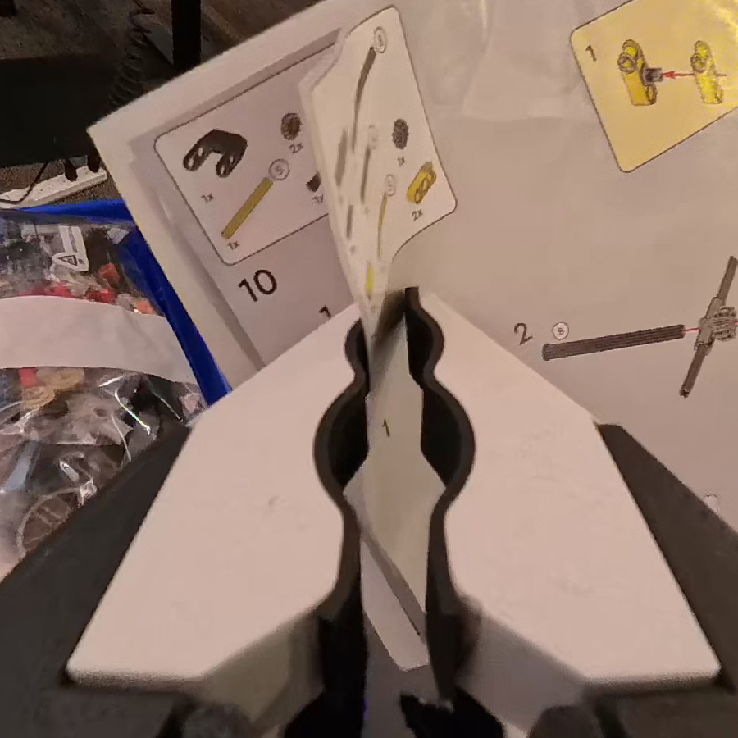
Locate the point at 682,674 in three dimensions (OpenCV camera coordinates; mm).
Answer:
(31, 29, 62)

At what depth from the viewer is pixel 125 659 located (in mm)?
66

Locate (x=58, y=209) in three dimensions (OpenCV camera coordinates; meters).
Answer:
(-0.151, -0.079, 0.333)

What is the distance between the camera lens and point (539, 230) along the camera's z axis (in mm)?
158

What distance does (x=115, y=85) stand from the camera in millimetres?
1905

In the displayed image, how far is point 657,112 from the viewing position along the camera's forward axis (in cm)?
16.3

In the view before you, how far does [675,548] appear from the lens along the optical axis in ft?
0.24

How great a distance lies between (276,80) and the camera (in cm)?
15.1

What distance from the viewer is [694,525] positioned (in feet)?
0.25

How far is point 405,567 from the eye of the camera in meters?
0.17

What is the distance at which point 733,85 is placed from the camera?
17.1 cm
